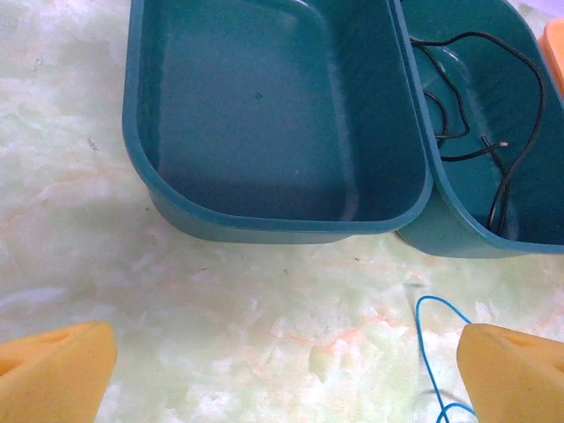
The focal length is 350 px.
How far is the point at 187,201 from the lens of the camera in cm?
13.9

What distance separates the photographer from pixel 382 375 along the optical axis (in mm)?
213

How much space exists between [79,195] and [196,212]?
0.298 feet

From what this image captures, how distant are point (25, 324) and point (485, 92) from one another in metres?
0.401

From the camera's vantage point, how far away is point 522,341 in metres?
0.078

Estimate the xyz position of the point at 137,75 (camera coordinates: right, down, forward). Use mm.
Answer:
(-64, -59, 151)

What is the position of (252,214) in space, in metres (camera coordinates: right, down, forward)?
(-0.018, 0.002, 0.216)

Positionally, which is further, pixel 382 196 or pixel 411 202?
pixel 382 196

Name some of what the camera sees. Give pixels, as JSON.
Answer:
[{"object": "loose blue cable", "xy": [422, 350]}]

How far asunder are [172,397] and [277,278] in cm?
8.3

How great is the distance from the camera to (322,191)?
0.790 ft

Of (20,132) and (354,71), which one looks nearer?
(20,132)

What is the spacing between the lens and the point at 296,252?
0.222 meters

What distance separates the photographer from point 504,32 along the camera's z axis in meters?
0.319

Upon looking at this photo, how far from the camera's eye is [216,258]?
202mm

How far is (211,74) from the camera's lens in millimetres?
242

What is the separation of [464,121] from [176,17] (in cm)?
25.6

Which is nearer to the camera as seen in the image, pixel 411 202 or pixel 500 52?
pixel 411 202
